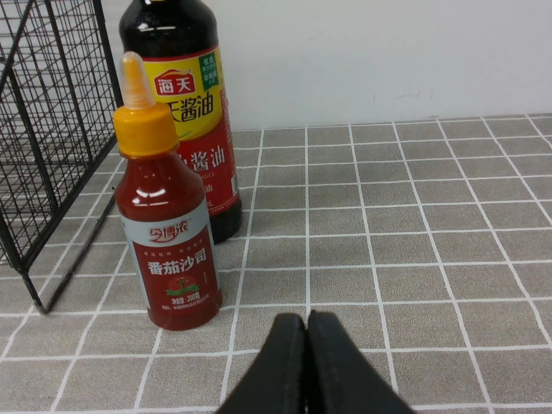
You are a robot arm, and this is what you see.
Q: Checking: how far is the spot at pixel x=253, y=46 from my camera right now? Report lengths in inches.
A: around 22.1 in
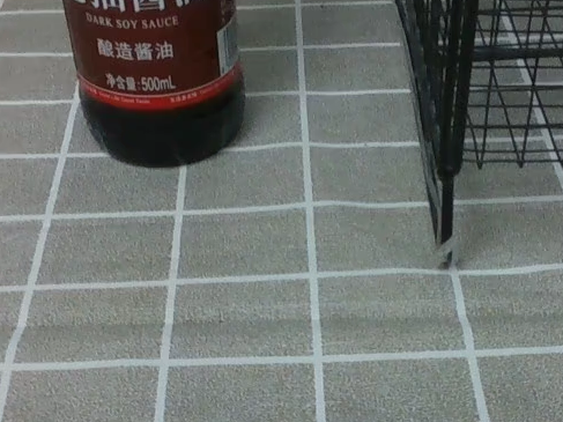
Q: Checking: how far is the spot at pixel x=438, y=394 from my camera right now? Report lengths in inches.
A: around 12.0 in
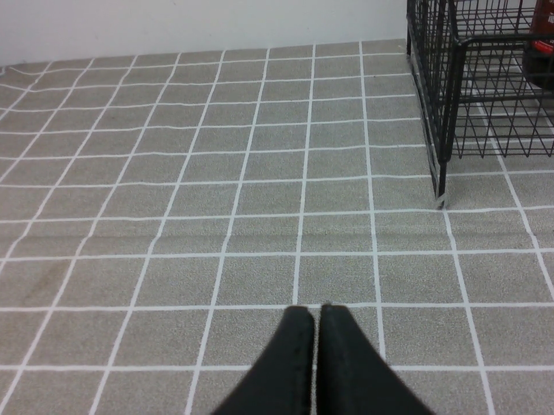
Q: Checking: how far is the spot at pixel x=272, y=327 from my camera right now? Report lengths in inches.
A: around 11.0 in
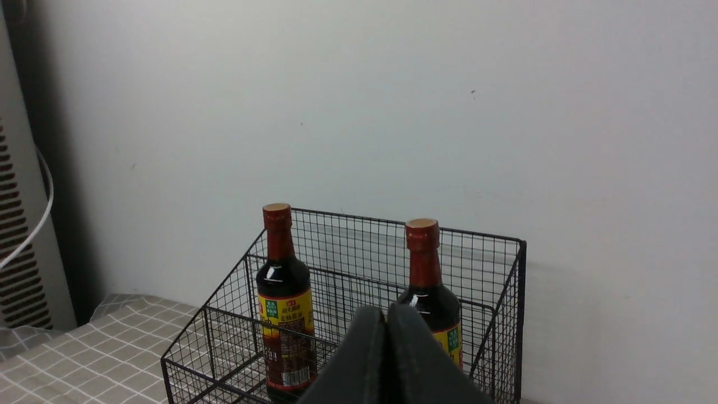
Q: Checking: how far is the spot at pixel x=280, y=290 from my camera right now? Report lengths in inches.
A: around 23.3 in
